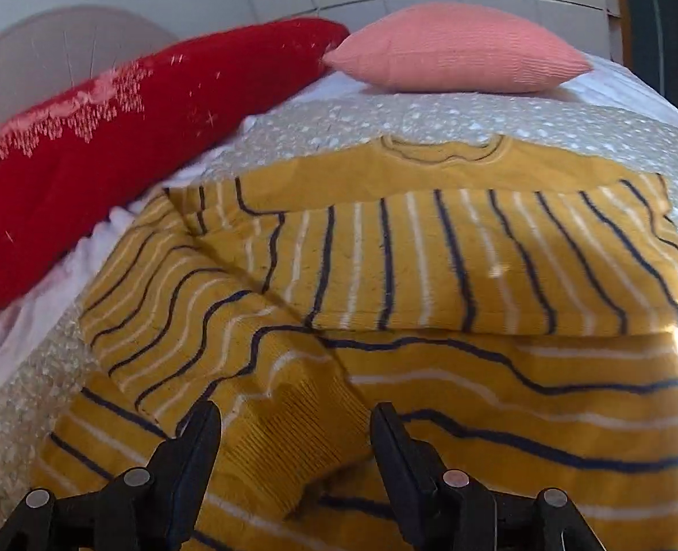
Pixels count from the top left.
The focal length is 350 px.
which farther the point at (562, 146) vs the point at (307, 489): The point at (562, 146).
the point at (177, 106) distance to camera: 18.1 inches.
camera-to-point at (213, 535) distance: 4.9 inches.
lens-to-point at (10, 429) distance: 7.4 inches.
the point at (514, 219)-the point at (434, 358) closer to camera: The point at (434, 358).
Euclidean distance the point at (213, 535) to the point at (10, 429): 9.5 inches.
